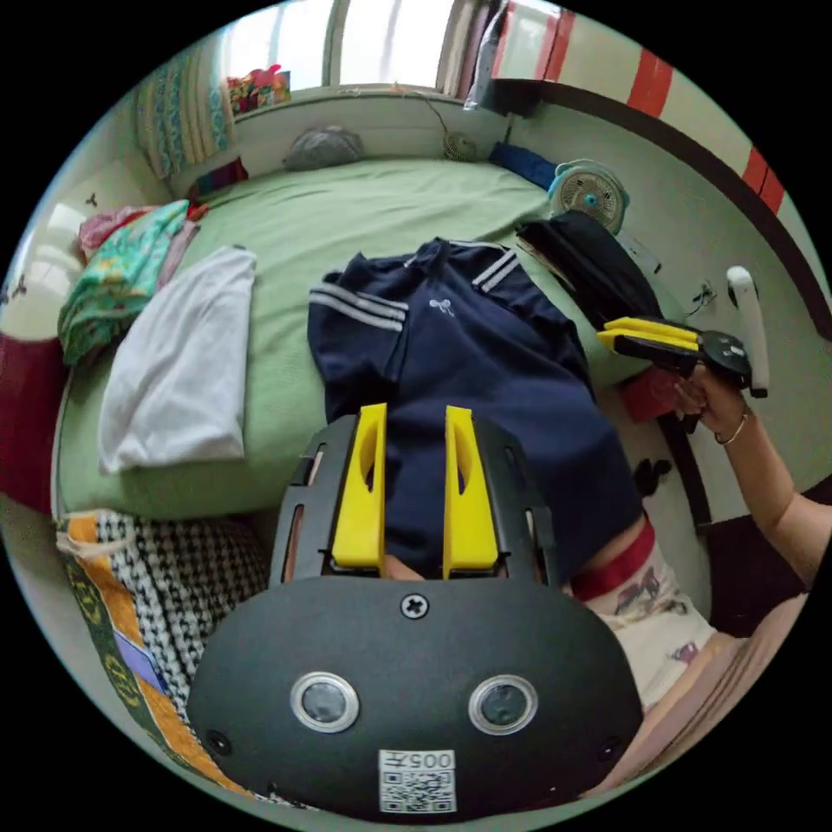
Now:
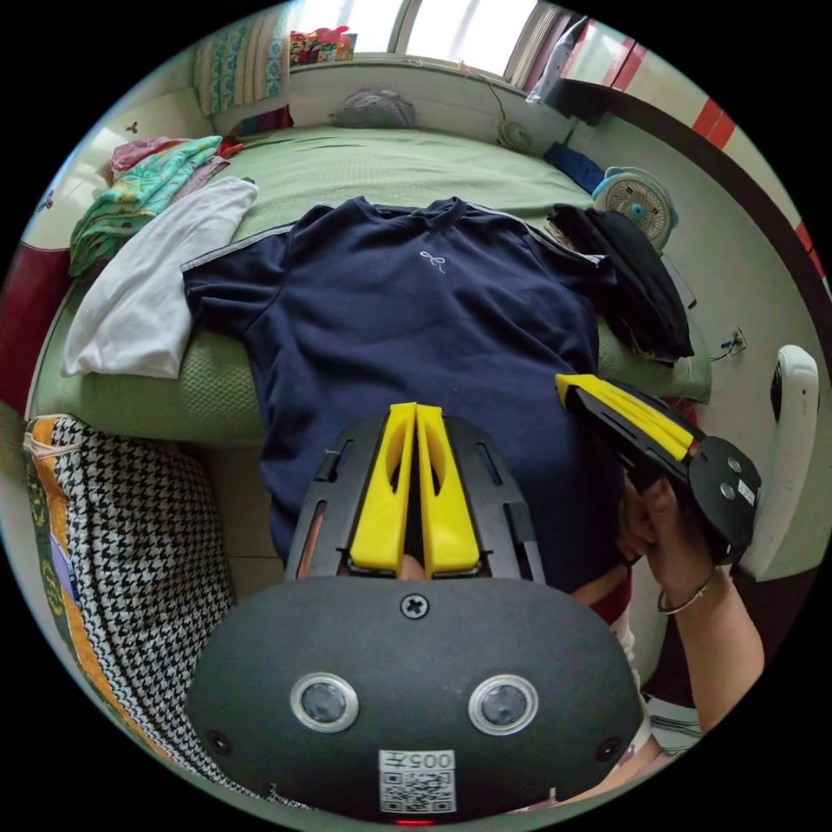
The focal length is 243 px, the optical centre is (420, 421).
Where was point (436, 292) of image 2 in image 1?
[452, 336]
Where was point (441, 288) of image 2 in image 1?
[455, 331]
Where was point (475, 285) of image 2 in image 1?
[480, 320]
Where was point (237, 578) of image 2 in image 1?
hidden
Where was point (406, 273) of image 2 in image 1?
[422, 325]
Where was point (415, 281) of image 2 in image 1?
[433, 330]
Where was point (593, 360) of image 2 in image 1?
[583, 363]
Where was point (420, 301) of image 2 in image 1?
[443, 347]
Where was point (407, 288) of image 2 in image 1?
[428, 337]
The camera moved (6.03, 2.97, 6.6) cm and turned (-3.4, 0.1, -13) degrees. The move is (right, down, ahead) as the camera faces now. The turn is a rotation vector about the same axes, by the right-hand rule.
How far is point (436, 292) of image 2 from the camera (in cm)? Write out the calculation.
Match in image 1: (452, 336)
Lens distortion: too large to triangulate
Estimated depth ≈ 29.2 cm
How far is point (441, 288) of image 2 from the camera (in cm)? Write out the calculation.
Match in image 1: (455, 331)
Lens distortion: too large to triangulate
Estimated depth ≈ 29.4 cm
